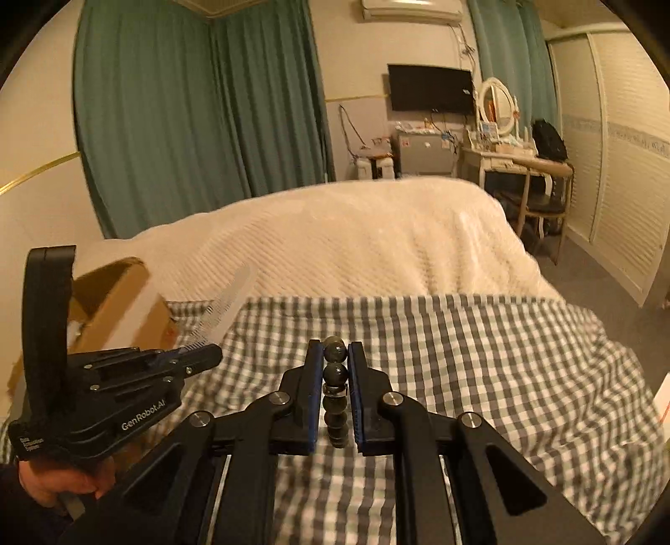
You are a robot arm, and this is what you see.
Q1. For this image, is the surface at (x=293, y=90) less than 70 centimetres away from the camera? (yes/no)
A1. no

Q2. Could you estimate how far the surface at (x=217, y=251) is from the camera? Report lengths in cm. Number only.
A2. 43.1

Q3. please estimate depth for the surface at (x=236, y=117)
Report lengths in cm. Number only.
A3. 171.4

